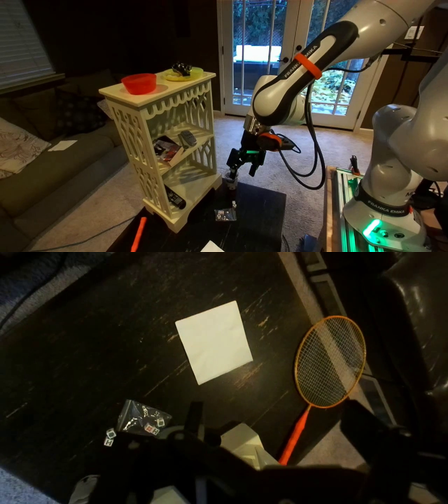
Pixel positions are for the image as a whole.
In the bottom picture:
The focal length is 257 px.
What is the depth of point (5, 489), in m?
0.915
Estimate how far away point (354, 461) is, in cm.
163.5
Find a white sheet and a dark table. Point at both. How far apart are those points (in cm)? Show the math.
White sheet: at (214, 342), depth ≈ 66.2 cm
Dark table: at (115, 357), depth ≈ 58.0 cm
Gap across the image ≈ 22.5 cm
Depth gap = 66.2 - 58.0 = 8.2 cm
Total distance = √(gap across the image² + depth gap²) = √(22.5² + 8.2²) = 23.9 cm
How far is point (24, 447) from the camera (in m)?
0.547
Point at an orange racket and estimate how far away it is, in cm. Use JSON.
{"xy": [327, 363], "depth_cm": 80.1}
